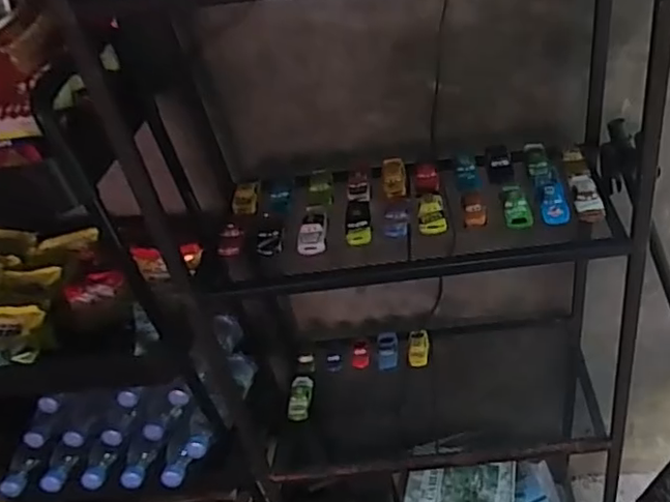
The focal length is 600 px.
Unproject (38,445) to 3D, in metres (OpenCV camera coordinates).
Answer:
(-0.478, 0.324, 1.090)

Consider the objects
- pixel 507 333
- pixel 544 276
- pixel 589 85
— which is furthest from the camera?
pixel 507 333

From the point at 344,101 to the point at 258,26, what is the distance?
0.16 m

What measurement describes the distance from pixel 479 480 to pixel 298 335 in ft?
1.70

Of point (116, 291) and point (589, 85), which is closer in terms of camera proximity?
point (589, 85)

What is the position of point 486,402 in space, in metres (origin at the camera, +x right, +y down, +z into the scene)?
(0.352, 0.349, 1.339)

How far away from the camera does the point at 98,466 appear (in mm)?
1066

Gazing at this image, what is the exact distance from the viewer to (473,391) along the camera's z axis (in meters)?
1.32

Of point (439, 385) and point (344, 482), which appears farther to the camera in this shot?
point (344, 482)

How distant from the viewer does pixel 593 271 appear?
105.1 cm

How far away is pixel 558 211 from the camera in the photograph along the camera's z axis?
74.5 centimetres

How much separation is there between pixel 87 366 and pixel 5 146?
481 mm

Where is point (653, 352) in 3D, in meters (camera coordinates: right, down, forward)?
(0.685, 0.218, 1.189)

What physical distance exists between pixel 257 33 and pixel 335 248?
363mm

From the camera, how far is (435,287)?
1.15 metres

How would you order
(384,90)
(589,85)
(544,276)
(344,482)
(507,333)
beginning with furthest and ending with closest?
(344,482) > (507,333) > (544,276) > (384,90) > (589,85)

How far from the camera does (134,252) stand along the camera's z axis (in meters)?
1.01

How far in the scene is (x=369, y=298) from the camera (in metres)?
1.19

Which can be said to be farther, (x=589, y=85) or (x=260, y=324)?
(x=260, y=324)

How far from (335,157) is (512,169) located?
0.31 meters

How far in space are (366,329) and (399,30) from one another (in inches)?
23.88

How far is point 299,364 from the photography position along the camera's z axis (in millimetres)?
1163

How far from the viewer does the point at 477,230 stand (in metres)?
1.03
